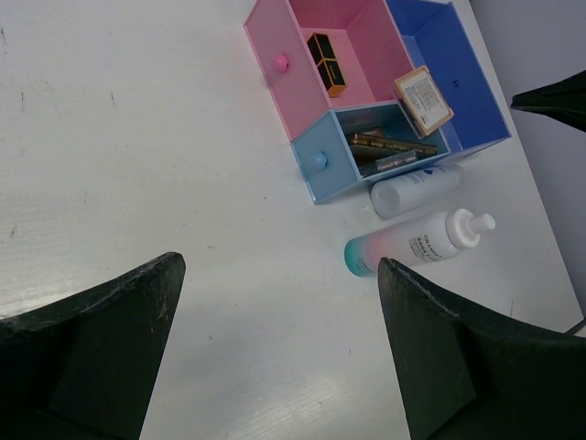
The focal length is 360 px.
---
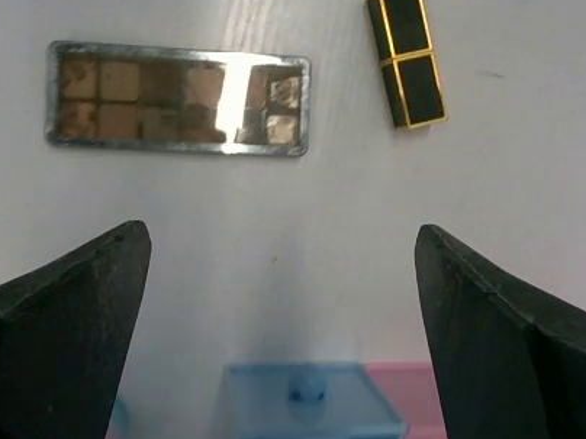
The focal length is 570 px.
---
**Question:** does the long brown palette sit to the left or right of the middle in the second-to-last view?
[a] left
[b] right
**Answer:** b

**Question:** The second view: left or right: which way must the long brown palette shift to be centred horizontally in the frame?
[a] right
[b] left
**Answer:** a

